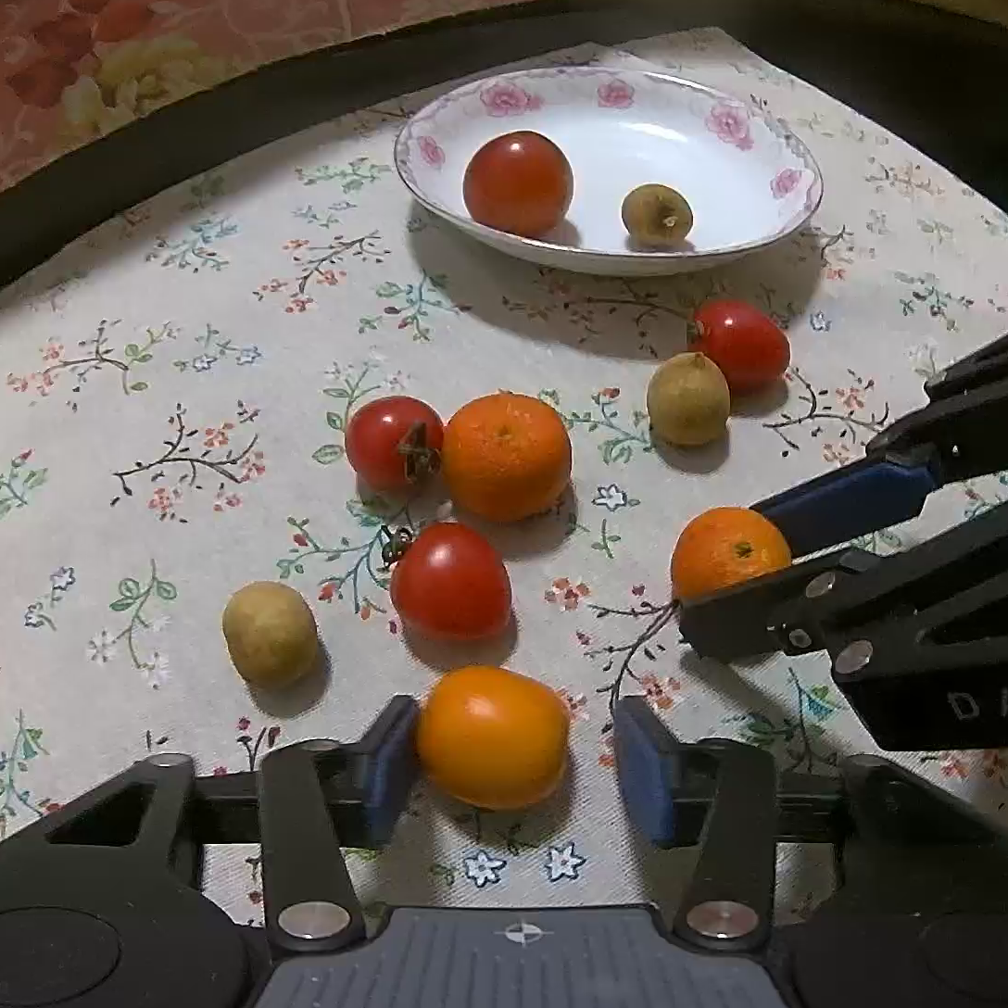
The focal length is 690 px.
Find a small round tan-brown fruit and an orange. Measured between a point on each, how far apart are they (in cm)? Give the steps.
Small round tan-brown fruit: at (270, 629), depth: about 15.5 cm
Orange: at (490, 733), depth: about 13.7 cm
Gap across the image: about 5.6 cm
Depth gap = 15.5 - 13.7 = 1.8 cm
Straight-line distance = sqrt(gap across the image^2 + depth gap^2) = sqrt(5.6^2 + 1.8^2) = 5.9 cm
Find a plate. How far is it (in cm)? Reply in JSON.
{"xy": [748, 177], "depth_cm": 27.0}
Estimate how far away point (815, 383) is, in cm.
22.3
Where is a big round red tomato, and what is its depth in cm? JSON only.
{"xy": [737, 336], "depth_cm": 20.3}
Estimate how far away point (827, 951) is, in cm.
5.0
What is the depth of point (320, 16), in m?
0.262
